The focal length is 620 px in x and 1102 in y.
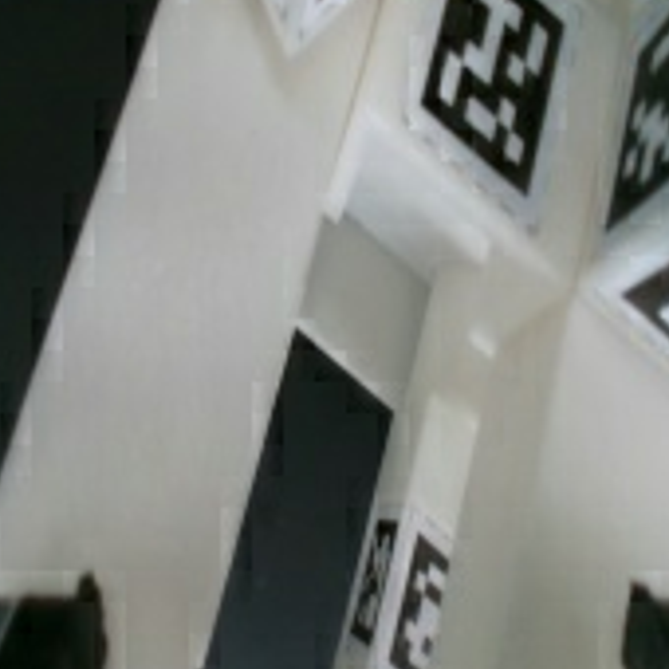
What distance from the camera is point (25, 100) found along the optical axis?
20.4 centimetres

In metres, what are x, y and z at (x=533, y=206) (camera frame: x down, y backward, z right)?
(-0.011, -0.099, 0.031)

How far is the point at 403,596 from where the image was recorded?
6.01 inches

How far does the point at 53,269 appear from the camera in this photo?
21.4 centimetres

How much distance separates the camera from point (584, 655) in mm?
94

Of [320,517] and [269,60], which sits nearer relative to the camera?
[269,60]

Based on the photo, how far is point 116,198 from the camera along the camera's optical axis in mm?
84

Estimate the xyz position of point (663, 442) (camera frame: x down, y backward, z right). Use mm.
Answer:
(9, -99, 51)

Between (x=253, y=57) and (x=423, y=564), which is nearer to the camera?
(x=253, y=57)

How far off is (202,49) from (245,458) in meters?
0.034

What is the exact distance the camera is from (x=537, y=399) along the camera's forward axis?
100 mm

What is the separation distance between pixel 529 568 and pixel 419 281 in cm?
10.2

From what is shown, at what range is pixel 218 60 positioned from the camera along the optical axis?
8.9cm

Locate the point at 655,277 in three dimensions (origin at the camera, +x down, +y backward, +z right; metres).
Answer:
(-0.004, -0.088, 0.045)

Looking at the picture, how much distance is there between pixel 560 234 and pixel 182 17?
0.061 meters

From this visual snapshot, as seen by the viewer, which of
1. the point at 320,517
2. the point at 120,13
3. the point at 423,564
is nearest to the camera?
the point at 423,564

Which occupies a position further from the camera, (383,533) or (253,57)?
(383,533)

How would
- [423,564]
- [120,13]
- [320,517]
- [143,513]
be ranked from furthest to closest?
[320,517] → [120,13] → [423,564] → [143,513]

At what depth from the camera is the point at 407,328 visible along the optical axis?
0.191 meters

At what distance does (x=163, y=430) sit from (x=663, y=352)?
2.97 inches

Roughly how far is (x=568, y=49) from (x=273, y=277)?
0.177ft

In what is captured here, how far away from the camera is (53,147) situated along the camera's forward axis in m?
0.206
